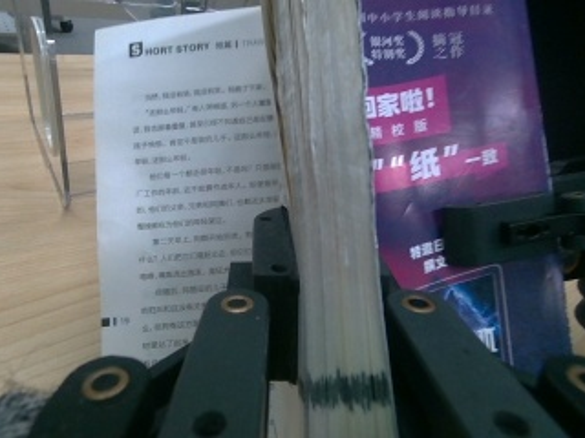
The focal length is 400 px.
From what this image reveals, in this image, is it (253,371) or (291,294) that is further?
(291,294)

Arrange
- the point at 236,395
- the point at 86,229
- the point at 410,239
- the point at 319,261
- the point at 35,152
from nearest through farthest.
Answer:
the point at 236,395 → the point at 319,261 → the point at 410,239 → the point at 86,229 → the point at 35,152

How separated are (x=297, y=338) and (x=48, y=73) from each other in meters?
0.19

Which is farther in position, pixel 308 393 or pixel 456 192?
pixel 456 192

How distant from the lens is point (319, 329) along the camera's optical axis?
0.228 feet

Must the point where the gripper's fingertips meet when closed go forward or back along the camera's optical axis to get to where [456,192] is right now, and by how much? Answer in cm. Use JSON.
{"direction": "forward", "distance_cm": 4.6}

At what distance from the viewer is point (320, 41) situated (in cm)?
7.4

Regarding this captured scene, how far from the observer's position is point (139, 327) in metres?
0.14

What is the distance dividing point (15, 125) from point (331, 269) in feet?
1.11

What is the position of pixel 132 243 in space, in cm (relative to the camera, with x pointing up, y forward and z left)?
(-1.0, 16.2, 6.7)

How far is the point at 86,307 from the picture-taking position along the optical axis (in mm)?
210

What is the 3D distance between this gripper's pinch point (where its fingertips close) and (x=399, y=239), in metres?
0.05

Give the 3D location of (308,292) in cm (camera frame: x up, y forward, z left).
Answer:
(-1.3, 7.2, -0.3)

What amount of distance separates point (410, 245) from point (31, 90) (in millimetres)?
365

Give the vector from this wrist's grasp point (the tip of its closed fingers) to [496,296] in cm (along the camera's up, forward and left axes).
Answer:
(-2.4, 4.7, -7.7)

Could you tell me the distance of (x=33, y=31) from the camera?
20.3 centimetres

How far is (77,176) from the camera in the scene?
0.28 meters

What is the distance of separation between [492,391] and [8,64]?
18.74 inches

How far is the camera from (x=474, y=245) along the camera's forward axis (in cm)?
15.1

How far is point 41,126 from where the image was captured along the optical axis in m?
0.30

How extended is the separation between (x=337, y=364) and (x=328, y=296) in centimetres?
1.1

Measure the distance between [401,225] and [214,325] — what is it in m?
0.10

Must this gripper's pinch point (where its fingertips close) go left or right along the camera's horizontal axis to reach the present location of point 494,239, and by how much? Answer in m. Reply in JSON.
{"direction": "right", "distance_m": 0.074}

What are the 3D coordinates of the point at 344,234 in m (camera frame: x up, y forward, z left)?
(-0.003, 0.072, -0.009)

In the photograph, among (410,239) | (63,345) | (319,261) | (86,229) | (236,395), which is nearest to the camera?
(236,395)

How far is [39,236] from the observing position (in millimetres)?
229
